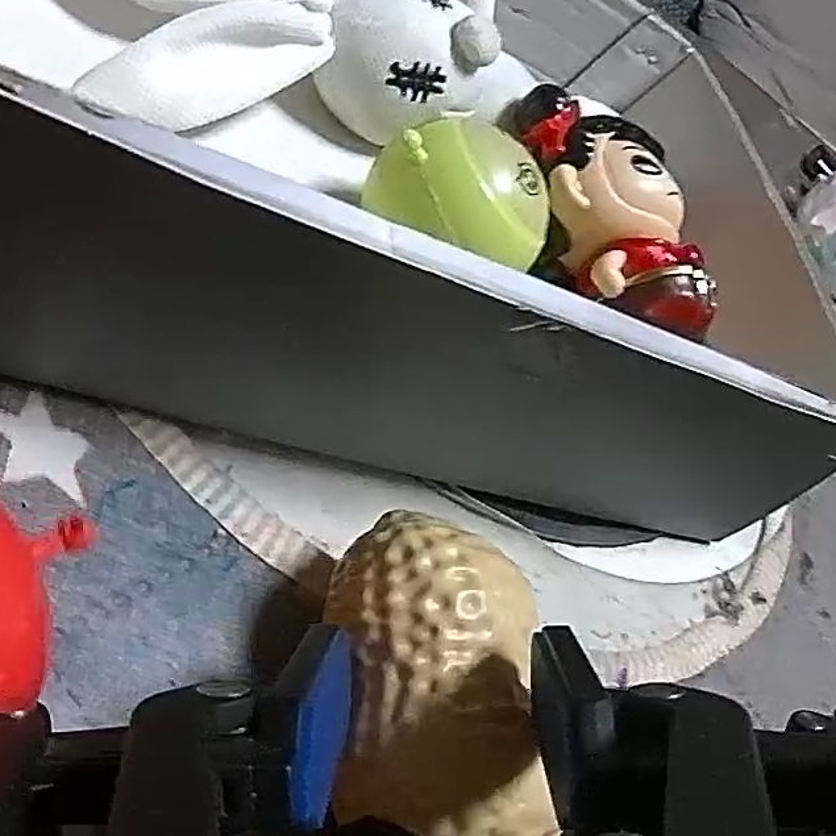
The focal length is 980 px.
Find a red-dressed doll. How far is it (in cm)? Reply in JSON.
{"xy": [629, 217], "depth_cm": 29.0}
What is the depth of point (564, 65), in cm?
36.2
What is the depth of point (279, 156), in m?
0.264
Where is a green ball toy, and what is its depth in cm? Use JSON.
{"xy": [457, 184], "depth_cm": 23.0}
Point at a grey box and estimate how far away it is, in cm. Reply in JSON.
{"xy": [227, 306], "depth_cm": 16.9}
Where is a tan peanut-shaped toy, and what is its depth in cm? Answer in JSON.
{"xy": [437, 658], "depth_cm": 15.3}
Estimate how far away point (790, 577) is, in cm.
32.8
